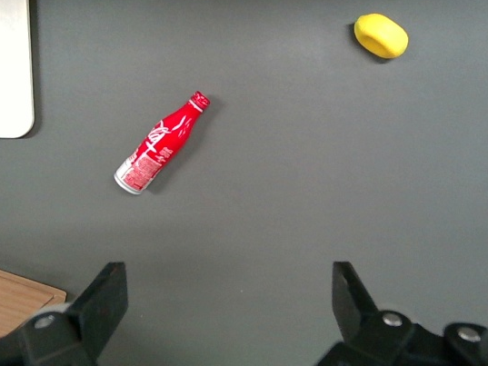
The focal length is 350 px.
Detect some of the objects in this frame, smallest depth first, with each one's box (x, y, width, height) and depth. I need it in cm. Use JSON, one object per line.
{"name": "red coca-cola bottle", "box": [115, 92, 95, 102], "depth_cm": 51.4}
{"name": "yellow lemon", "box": [354, 14, 55, 45], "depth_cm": 51.4}

